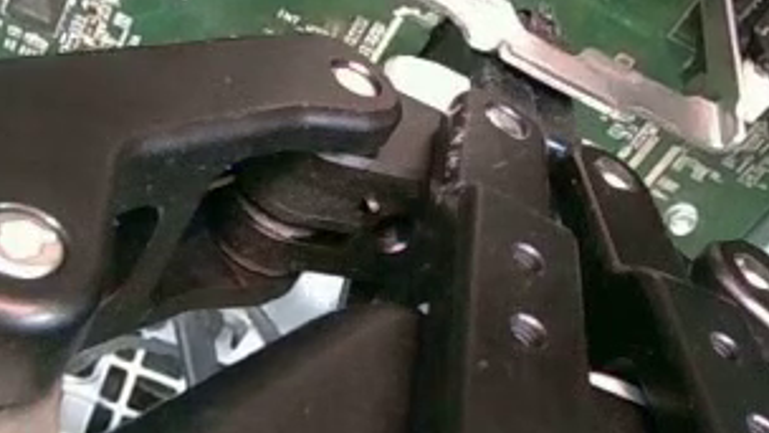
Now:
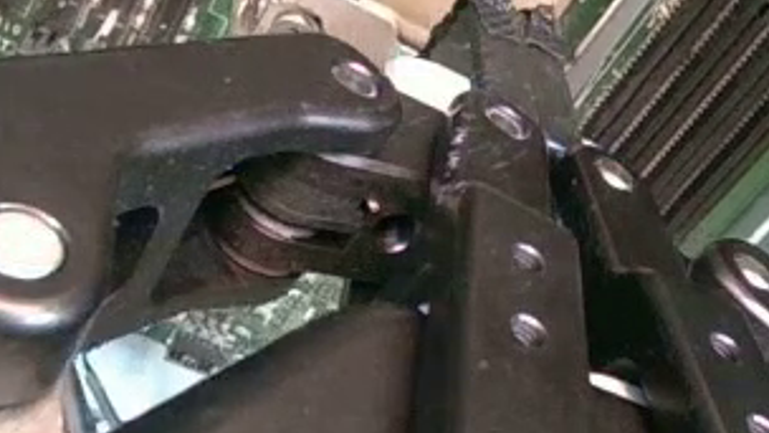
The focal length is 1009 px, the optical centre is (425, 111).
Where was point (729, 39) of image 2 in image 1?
out of view
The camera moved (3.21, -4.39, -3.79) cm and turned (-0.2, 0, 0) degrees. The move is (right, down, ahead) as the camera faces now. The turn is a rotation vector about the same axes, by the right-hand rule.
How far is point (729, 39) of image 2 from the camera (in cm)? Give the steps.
Match in image 1: out of view, so can't triangulate
Depth ≈ 20.9 cm
